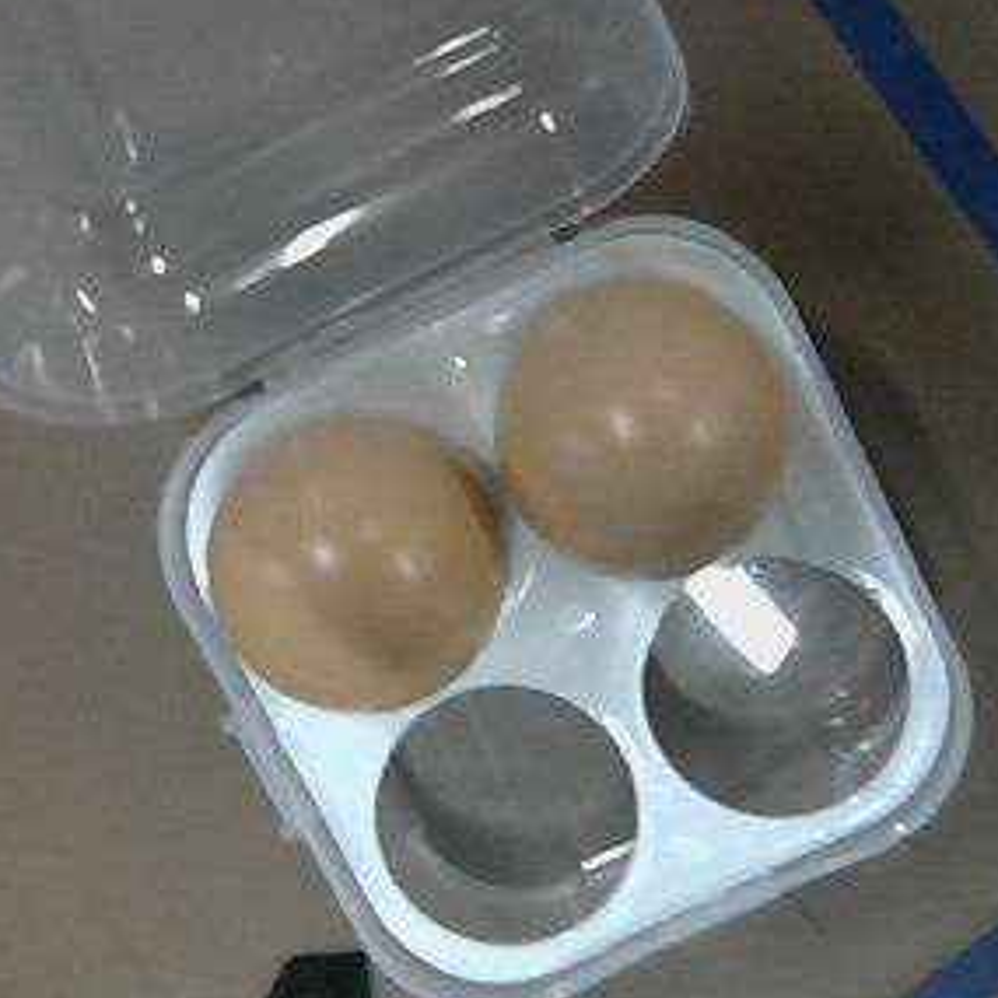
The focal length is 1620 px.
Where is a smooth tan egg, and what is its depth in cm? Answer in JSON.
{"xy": [358, 537], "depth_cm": 21.4}
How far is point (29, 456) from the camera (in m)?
0.27
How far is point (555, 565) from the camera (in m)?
0.24
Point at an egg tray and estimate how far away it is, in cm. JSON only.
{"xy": [639, 856], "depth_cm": 24.8}
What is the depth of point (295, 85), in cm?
26.3
